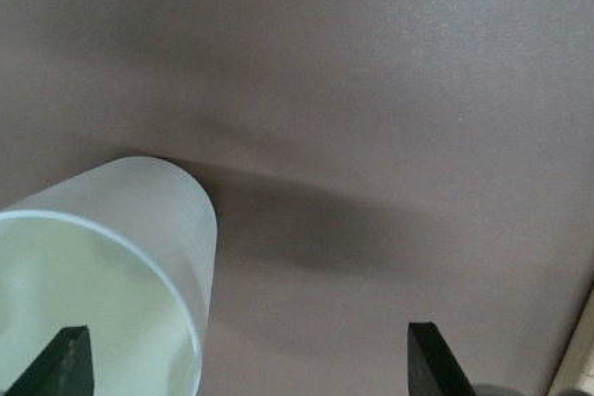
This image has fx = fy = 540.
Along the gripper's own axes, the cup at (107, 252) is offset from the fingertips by 2.4 inches to the left, 0.3 inches up and 2.1 inches forward.
